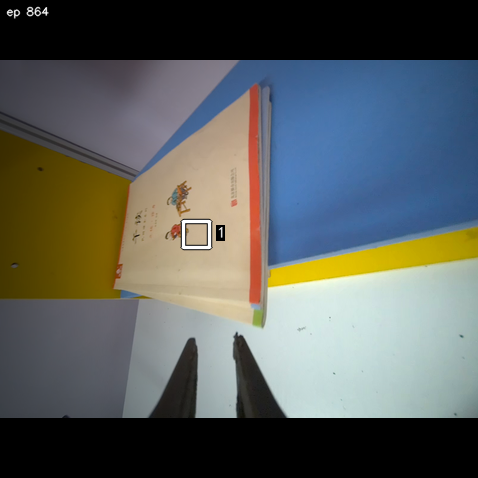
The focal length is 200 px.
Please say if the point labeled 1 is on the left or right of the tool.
Going by the photo, left.

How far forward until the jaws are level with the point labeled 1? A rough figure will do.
Looks like 0.10 m.

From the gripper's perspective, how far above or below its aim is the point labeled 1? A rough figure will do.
The point labeled 1 is 0.01 m up.

